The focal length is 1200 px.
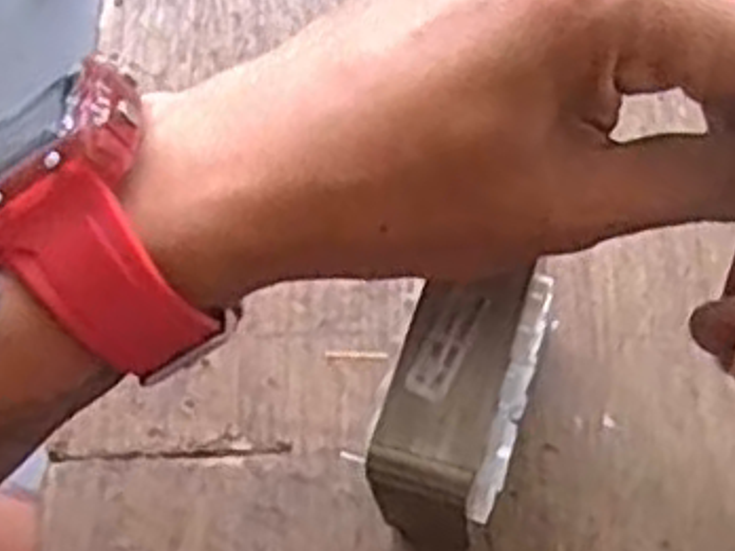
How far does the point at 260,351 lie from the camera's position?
37.7 centimetres

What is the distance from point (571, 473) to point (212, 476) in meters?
0.106

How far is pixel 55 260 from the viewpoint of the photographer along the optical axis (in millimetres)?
243

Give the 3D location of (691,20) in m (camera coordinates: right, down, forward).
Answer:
(0.063, -0.050, 0.227)

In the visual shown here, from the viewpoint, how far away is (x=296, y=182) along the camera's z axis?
0.795ft

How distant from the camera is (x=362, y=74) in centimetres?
24.1

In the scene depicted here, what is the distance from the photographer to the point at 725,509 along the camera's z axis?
13.54 inches

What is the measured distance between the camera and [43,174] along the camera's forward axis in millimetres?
240

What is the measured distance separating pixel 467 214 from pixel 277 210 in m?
0.039

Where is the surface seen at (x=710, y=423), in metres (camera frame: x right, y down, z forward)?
(0.102, 0.043, 0.353)

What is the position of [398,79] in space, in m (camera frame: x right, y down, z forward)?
(0.006, -0.039, 0.237)

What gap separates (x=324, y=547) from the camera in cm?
35.2

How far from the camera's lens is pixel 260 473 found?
1.189 ft

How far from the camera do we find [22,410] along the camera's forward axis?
25.6cm
